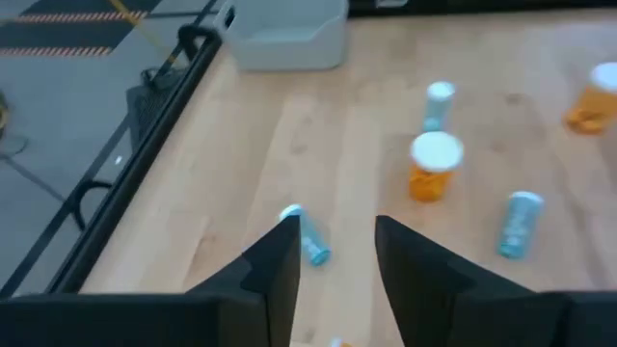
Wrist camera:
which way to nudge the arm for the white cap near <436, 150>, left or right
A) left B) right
B
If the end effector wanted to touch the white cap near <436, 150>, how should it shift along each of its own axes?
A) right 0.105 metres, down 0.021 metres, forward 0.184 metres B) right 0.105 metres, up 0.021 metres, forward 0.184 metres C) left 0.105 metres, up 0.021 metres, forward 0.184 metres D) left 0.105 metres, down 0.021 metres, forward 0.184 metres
A
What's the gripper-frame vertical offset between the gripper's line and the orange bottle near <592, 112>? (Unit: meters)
Up 0.006 metres
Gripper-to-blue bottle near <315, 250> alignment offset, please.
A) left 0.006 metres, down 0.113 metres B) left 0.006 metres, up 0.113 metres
A
